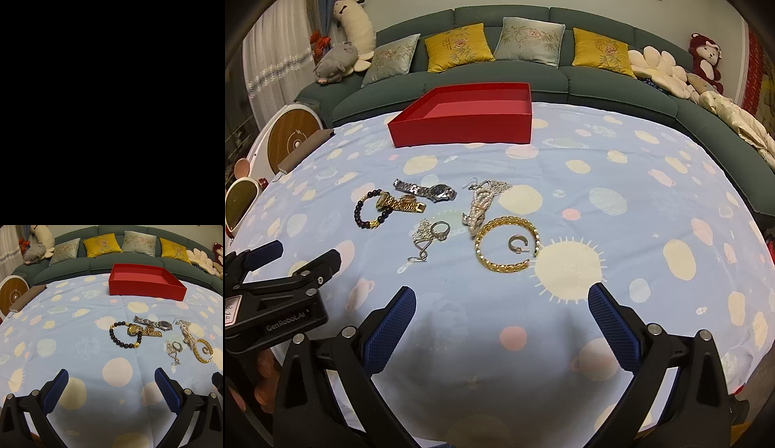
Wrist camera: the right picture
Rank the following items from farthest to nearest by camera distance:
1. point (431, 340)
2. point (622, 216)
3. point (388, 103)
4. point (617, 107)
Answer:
point (388, 103), point (617, 107), point (622, 216), point (431, 340)

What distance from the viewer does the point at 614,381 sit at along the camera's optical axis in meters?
0.104

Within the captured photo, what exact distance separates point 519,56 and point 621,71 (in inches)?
25.27

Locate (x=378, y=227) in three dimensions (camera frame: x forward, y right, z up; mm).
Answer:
(210, -138, -4)

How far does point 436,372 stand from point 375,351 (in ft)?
0.253

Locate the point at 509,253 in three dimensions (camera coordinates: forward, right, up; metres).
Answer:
(0.183, 0.008, -0.027)

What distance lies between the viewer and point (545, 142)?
31.2 cm

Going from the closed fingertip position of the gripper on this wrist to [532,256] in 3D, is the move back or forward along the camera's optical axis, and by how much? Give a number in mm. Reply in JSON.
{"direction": "forward", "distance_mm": 52}

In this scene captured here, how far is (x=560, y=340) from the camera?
132mm

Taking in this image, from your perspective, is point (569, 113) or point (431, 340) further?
point (569, 113)

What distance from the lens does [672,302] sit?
137 millimetres

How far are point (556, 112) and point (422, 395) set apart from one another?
50.0 cm

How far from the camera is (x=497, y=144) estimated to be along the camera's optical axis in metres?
0.311

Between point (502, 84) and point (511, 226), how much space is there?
406 millimetres

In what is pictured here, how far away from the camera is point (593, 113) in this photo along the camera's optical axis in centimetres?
41.5

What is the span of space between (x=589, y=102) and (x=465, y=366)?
108.1 centimetres

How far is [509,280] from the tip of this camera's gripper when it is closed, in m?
0.039

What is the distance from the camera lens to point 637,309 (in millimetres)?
139

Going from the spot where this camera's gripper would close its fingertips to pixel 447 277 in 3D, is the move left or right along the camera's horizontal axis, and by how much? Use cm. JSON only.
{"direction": "left", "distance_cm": 4.6}

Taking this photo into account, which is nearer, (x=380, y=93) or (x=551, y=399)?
(x=551, y=399)

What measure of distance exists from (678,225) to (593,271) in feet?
0.488

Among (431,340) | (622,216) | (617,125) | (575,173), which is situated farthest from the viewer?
(617,125)

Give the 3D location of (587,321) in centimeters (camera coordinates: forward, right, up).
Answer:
(13.9, 6.6, -7.4)

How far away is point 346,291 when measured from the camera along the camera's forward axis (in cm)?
15.7

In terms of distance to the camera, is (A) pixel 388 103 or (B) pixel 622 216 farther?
(A) pixel 388 103

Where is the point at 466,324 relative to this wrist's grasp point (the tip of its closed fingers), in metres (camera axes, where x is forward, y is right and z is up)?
(0.015, -0.026, -0.038)

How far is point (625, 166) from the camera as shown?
27.1 cm
